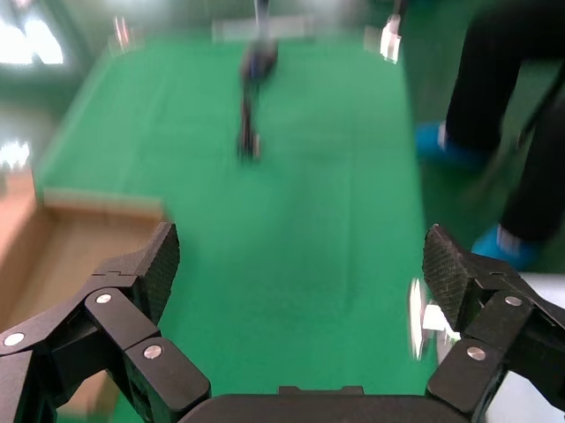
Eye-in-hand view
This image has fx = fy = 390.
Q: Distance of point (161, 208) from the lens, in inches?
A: ~19.6 inches
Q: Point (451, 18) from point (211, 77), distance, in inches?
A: ~76.0 inches
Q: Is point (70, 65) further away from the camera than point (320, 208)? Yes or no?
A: yes
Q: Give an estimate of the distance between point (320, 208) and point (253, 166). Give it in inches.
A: ~5.0 inches
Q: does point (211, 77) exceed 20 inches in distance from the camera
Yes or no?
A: yes
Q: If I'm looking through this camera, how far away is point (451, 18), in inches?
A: ~83.4 inches
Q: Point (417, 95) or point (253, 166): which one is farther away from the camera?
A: point (417, 95)
